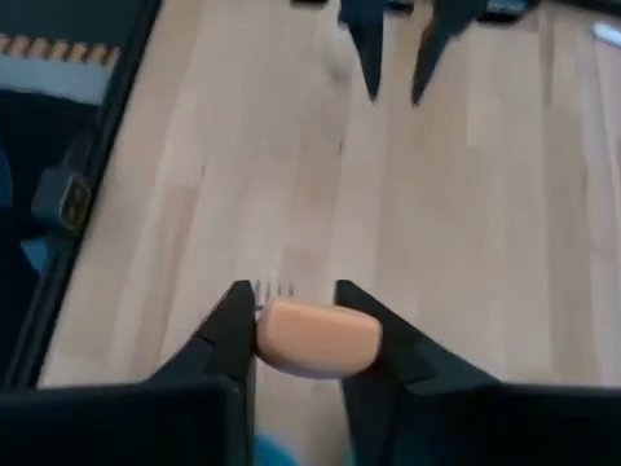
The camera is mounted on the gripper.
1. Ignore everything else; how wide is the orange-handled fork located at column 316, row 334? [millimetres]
~12 mm
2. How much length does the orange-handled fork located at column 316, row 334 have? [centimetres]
~2.1 cm
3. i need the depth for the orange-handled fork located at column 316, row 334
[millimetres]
~71 mm
